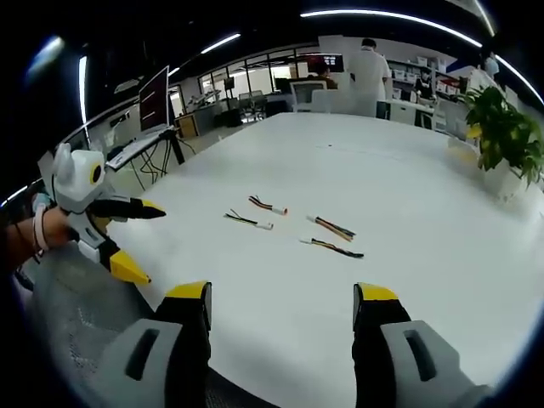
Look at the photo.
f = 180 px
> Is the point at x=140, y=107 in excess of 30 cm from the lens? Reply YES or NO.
YES
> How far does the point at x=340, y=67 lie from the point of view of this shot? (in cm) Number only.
232.6
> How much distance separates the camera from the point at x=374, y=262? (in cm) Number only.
20.5
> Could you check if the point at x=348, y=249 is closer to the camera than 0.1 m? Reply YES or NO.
NO
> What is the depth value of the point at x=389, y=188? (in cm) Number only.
32.2
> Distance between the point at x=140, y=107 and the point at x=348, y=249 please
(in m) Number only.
0.993
